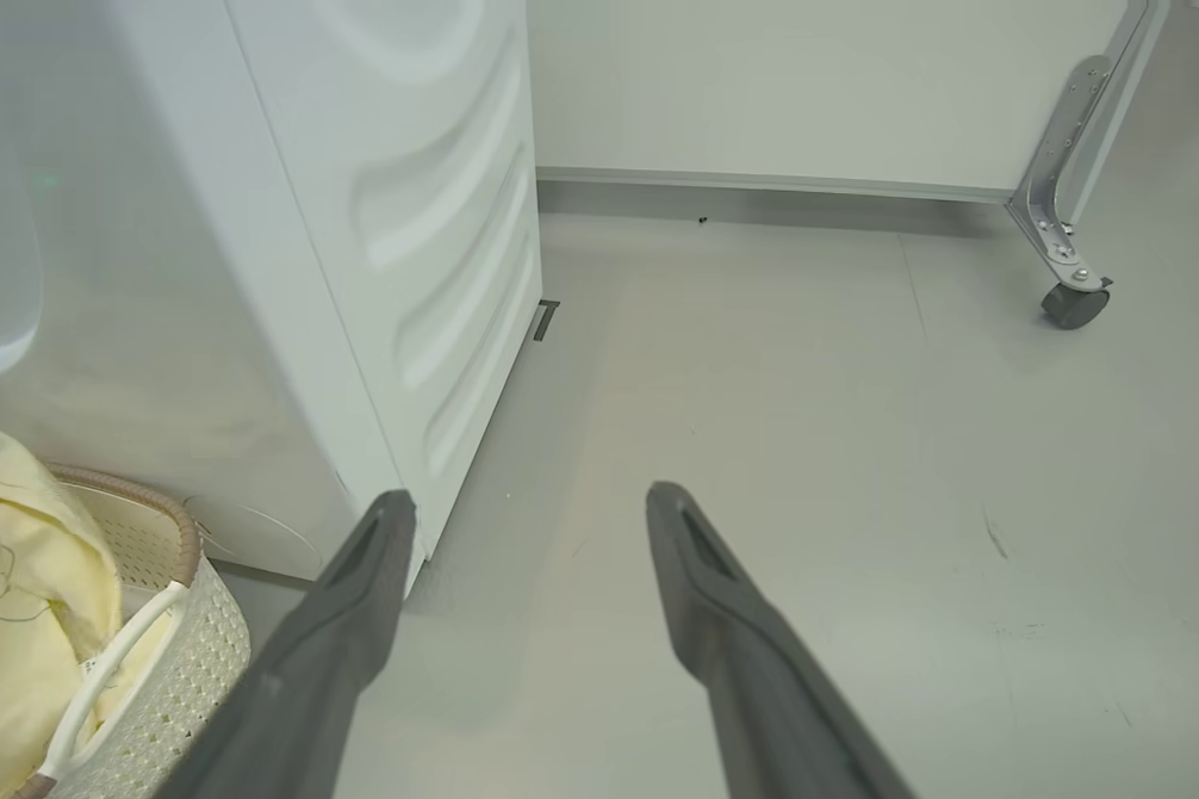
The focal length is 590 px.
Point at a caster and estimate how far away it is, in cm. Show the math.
Position in the image: (1072, 308)
Opposite edges: (1042, 304), (1101, 311)
Size in pixels = √((1101 - 1042)² + (311 - 304)²) = 59 px
True size ≈ 6.5 cm
Distance from the camera = focal length × true size / size in pixels = 590 × 6.5 / 59 = 65.0 cm
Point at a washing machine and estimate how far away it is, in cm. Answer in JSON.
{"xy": [155, 228], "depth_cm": 23.0}
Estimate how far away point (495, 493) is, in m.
0.553
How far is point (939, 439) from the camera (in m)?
0.587
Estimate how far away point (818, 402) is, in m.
0.624
